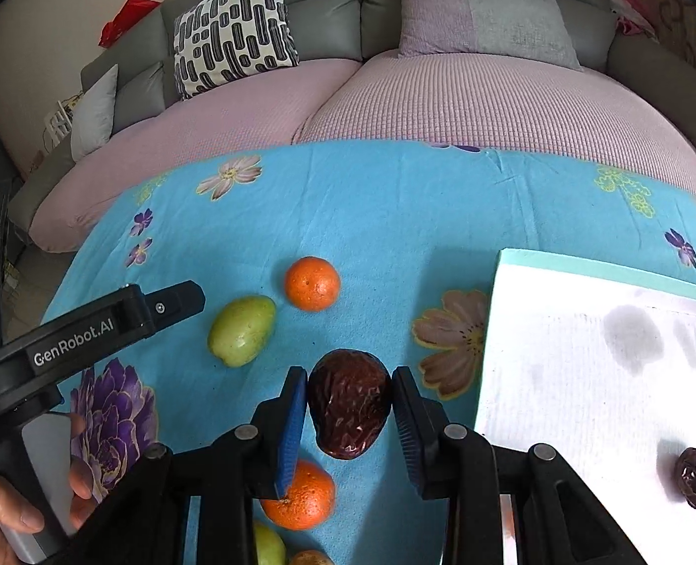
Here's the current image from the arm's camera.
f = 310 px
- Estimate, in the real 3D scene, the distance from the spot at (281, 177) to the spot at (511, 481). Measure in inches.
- The spot at (281, 177) and the spot at (511, 481) sit about 11.9 inches from each other.
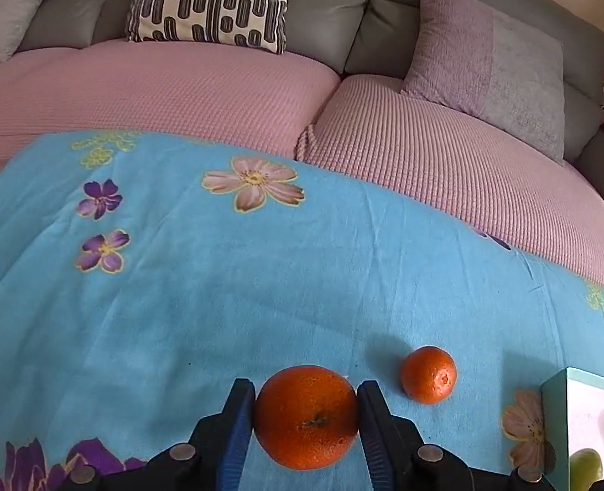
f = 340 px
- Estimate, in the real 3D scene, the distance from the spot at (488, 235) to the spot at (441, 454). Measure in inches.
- The spot at (488, 235) and the spot at (441, 454) sit about 12.5 inches from each other.
